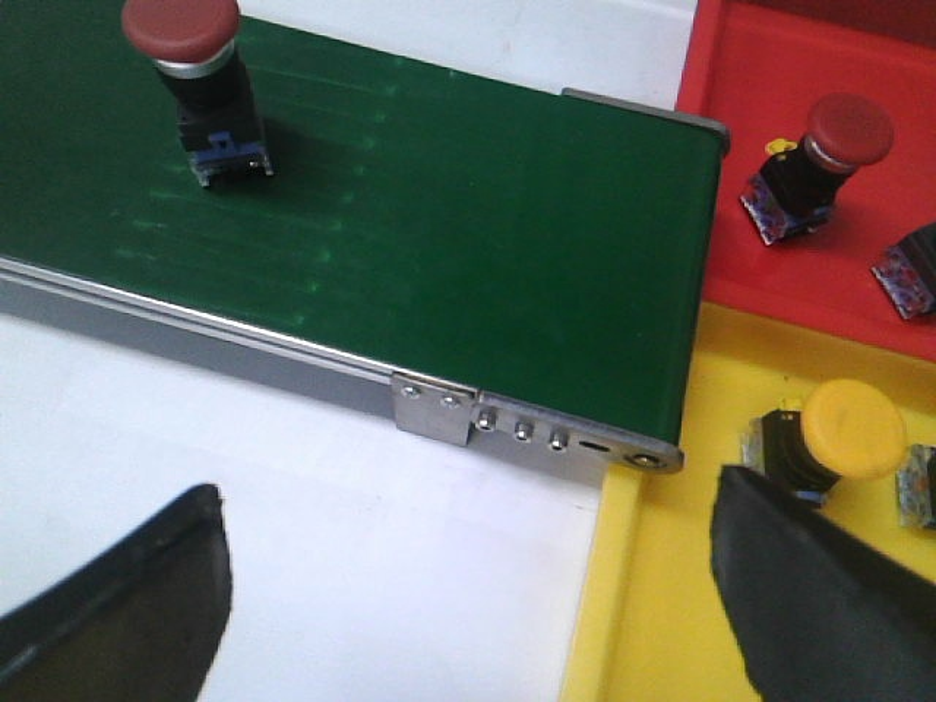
> Lateral offset direction of the yellow button near (853, 424) relative to the TCP: left or right?
right
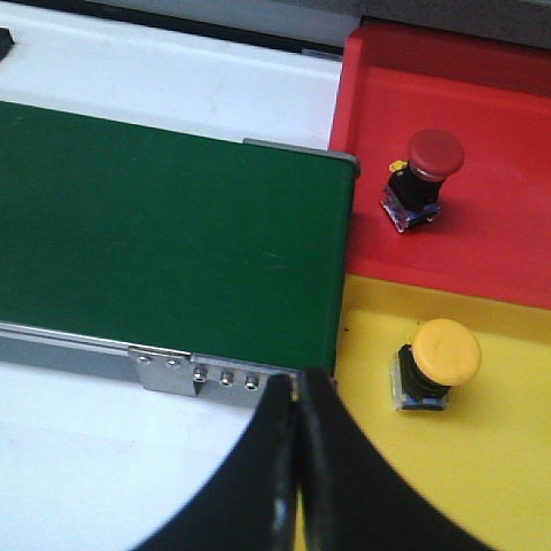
> Lateral offset direction of the red button near (435, 149) relative to the TCP: left or right?
right
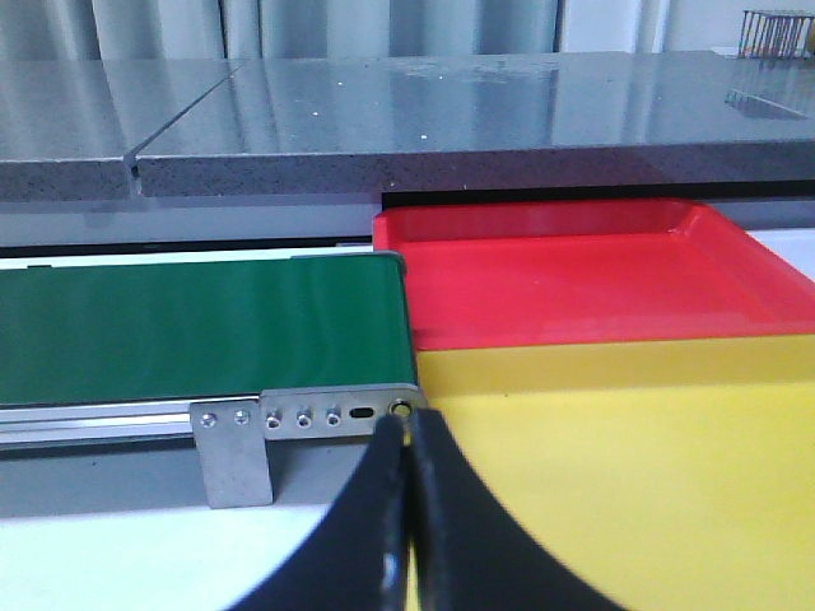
> Lateral offset direction of the yellow tray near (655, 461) relative to the TCP: left or right?
right
